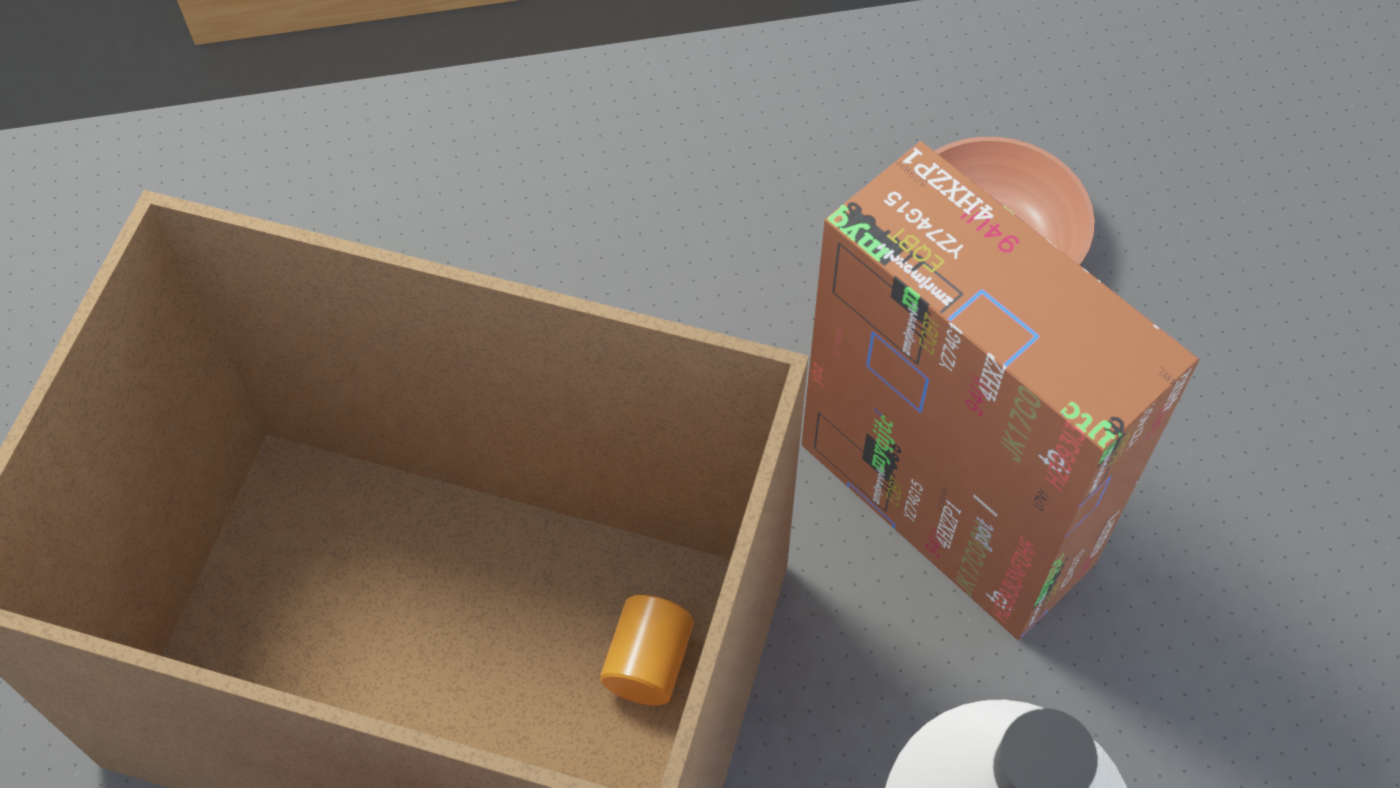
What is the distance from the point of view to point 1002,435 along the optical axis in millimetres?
729

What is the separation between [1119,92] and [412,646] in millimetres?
543

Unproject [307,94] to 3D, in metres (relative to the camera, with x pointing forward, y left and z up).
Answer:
(1.036, 0.243, 0.185)

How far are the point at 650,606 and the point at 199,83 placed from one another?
4.846 feet

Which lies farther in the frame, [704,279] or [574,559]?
[704,279]

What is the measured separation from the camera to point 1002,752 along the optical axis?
515 mm

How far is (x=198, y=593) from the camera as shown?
2.864ft

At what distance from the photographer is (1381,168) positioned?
39.53 inches

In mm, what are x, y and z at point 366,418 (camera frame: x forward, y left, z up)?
(860, 171, -13)

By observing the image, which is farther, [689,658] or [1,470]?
[689,658]

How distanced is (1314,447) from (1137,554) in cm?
12.2

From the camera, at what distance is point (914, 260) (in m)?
0.716

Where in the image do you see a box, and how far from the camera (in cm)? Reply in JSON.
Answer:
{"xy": [981, 386], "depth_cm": 71.6}

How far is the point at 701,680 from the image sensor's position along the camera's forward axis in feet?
2.040

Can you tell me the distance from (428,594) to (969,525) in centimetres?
28.1

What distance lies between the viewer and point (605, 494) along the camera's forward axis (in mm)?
855

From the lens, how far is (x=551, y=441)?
81.9 centimetres

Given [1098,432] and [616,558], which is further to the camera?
[616,558]
